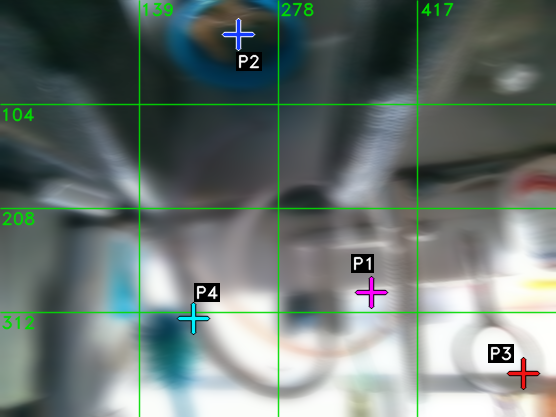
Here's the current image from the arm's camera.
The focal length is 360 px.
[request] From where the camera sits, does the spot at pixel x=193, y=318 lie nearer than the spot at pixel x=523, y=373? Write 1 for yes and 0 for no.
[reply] 1
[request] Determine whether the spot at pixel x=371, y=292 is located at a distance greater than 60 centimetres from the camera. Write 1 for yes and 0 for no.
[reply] 0
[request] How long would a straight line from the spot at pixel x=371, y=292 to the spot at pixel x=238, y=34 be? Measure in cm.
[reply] 39 centimetres
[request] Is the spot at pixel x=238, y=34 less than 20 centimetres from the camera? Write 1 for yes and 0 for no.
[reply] 0
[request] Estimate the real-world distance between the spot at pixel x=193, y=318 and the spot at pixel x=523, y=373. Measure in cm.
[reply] 38 centimetres
